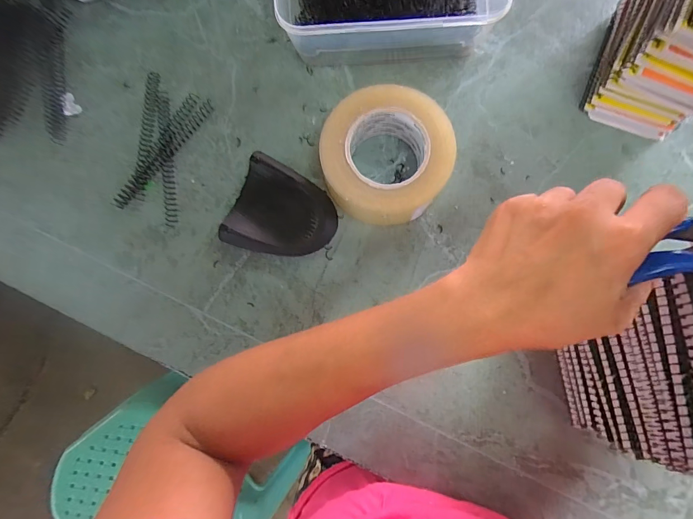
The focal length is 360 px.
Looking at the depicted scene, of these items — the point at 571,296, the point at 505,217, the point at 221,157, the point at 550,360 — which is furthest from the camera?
the point at 221,157

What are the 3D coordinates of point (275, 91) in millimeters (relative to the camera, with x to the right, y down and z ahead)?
(-82, -196, 425)

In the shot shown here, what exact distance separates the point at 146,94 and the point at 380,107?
11.20 inches

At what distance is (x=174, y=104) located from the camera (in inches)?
16.77

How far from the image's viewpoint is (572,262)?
16.9cm

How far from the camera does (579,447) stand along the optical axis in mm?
359

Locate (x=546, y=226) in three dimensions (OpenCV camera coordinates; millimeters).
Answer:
(99, -16, 181)

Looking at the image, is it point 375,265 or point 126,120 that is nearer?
point 375,265

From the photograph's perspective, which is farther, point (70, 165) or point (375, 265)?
point (70, 165)

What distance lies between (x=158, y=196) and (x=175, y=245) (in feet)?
0.20

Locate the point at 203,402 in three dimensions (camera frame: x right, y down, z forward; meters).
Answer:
(-0.085, 0.085, 0.216)

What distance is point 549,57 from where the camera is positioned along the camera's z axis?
420 millimetres

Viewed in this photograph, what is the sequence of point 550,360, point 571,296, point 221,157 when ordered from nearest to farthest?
point 571,296 < point 550,360 < point 221,157

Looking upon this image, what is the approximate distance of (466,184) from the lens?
399 mm

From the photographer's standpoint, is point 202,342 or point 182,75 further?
point 182,75

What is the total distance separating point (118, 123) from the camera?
0.43 m

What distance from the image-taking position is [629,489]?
14.04 inches

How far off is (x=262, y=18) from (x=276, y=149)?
0.17 m

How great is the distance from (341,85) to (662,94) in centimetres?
32.2

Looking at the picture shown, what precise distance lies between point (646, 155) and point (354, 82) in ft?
1.10

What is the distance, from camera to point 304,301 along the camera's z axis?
1.269 feet

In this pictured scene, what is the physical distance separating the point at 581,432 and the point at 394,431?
0.603ft

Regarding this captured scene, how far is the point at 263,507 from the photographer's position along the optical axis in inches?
25.43
